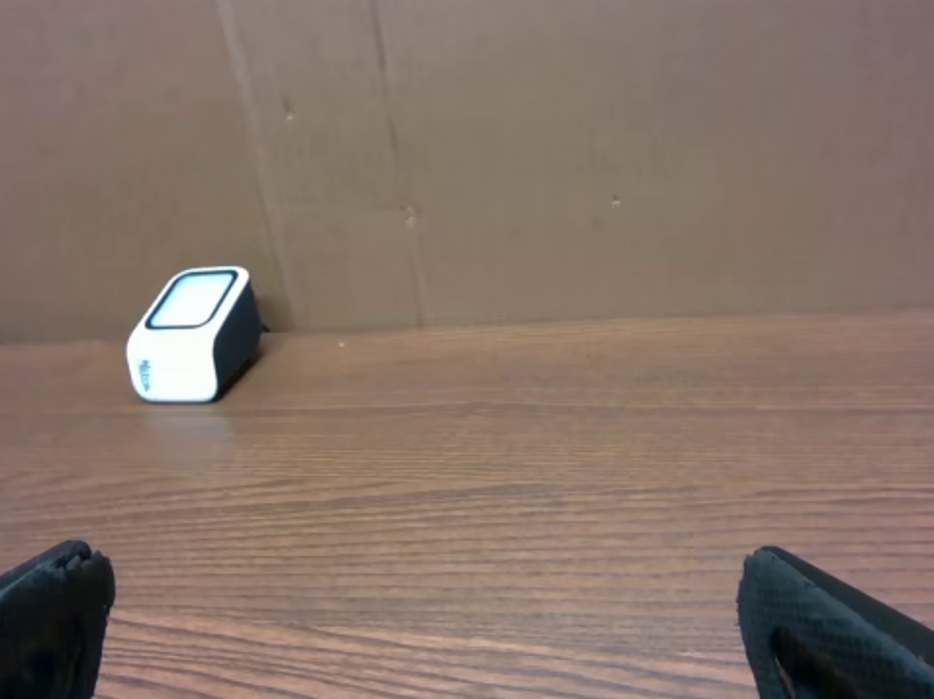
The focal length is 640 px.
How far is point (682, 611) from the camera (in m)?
0.304
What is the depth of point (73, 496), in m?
0.465
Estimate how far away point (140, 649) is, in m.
0.327
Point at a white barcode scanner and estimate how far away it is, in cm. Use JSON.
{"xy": [192, 345], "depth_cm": 55.5}
